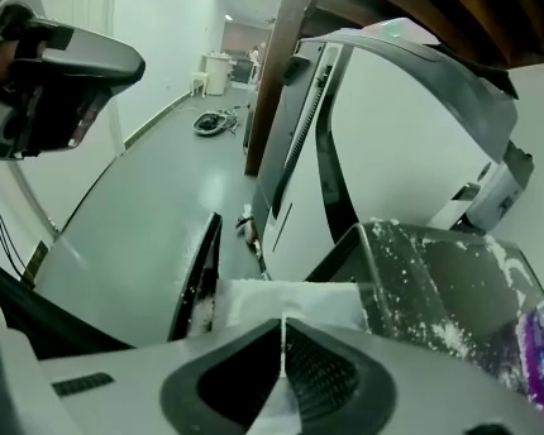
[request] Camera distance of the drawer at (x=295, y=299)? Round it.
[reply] The depth is 14 centimeters.
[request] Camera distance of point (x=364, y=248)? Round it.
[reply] The depth is 13 centimeters.
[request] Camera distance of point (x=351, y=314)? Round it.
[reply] The depth is 13 centimeters.
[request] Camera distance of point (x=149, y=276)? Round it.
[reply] The depth is 90 centimeters.
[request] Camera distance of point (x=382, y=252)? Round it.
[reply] The depth is 13 centimeters.
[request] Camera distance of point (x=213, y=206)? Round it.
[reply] The depth is 132 centimeters.
